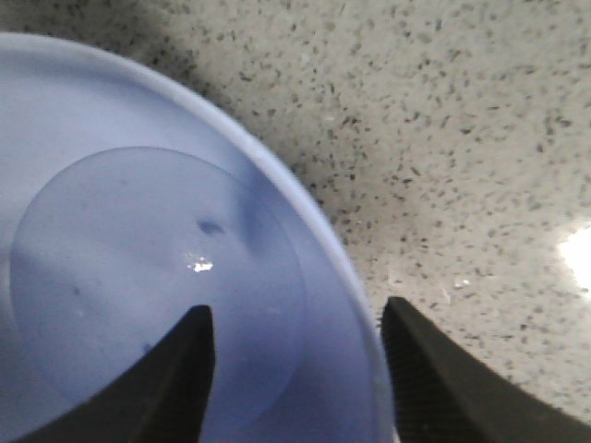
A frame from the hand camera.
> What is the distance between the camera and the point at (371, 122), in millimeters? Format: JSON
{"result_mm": 148}
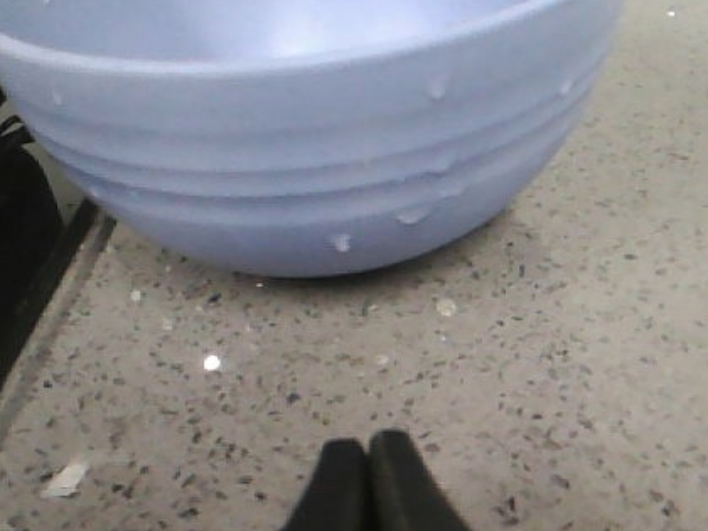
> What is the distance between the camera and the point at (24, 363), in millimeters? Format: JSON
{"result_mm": 191}
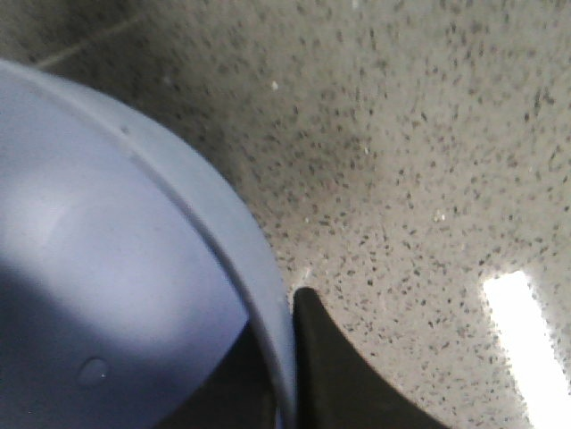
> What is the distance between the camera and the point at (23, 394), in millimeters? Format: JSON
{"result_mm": 156}
